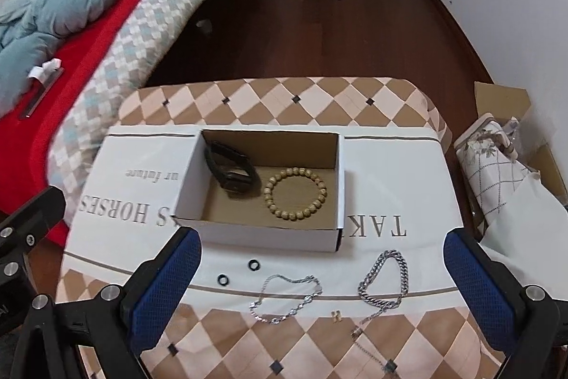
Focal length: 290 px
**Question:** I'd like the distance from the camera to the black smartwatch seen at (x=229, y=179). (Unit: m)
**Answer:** That's 0.339 m.

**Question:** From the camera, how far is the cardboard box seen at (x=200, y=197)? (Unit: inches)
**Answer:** That's 13.7 in.

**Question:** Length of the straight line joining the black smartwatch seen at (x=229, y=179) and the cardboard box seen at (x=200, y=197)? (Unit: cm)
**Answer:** They're about 5.1 cm apart.

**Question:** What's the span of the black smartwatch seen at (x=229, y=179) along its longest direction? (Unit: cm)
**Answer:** It's 7.7 cm long.

